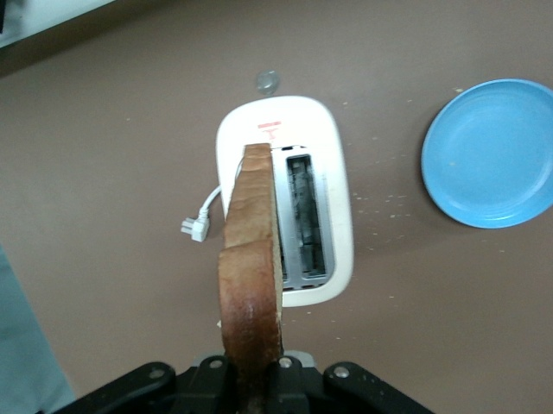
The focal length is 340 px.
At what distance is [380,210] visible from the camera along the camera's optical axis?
49.2 cm

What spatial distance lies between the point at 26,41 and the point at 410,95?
563 mm

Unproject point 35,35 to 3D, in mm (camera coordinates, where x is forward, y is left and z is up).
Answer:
(488, 358, 257)

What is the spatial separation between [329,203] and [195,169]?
0.249 m

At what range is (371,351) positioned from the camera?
1.755ft

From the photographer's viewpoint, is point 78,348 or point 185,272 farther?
point 78,348

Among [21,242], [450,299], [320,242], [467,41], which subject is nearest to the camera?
[320,242]

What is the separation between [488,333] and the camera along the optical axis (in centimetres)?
51.4

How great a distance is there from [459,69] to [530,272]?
313 millimetres

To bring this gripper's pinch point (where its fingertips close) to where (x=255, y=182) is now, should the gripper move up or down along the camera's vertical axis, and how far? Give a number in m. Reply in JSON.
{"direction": "up", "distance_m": 0.076}

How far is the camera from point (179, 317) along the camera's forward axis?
1.802 ft

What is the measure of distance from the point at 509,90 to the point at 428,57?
0.112 metres

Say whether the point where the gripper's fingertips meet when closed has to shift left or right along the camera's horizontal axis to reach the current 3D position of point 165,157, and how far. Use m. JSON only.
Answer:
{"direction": "left", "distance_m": 0.161}

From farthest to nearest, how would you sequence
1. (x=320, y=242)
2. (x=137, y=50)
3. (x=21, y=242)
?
(x=21, y=242) → (x=137, y=50) → (x=320, y=242)

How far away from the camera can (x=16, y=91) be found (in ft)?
1.650

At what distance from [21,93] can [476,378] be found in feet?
2.738

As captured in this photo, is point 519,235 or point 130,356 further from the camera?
point 130,356

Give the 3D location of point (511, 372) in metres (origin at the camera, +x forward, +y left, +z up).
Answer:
(0.523, -0.366, -0.255)

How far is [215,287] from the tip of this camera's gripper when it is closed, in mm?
386

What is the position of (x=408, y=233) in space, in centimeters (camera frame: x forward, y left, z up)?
(49.5, -19.1, -3.3)

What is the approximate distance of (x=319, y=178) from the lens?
13.04 inches

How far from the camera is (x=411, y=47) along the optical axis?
450 millimetres

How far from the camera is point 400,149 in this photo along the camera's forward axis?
1.556 ft

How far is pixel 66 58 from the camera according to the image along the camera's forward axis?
488 mm

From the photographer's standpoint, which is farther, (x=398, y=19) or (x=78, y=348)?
(x=78, y=348)

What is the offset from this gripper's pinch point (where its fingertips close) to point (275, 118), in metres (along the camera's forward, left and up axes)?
(0.159, -0.006, 0.151)

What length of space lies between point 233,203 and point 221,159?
0.203 meters
